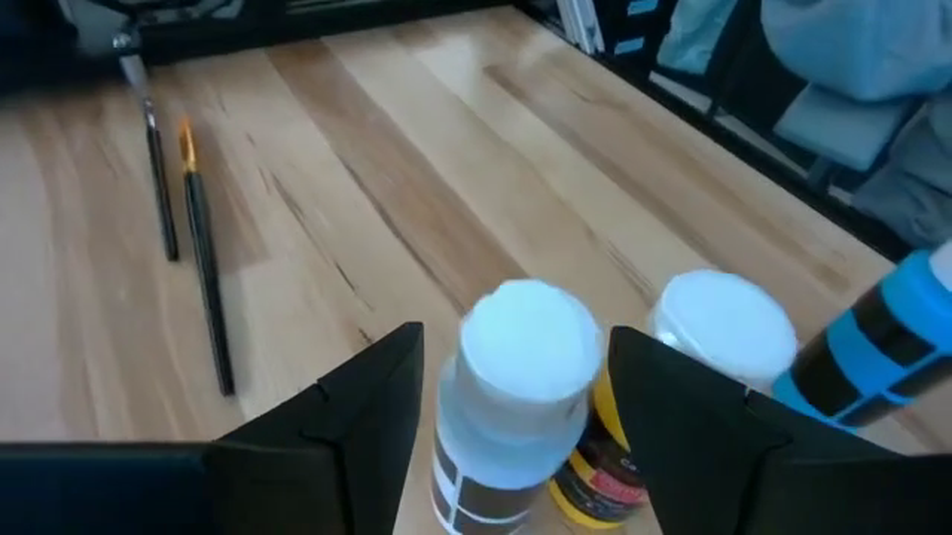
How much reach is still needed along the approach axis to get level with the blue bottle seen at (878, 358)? 4 centimetres ahead.
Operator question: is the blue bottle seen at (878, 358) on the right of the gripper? yes
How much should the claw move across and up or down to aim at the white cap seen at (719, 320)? Needs 4 centimetres to the right and 1 centimetre up to point at the white cap seen at (719, 320).
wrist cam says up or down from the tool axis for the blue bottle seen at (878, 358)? The gripper should go down.
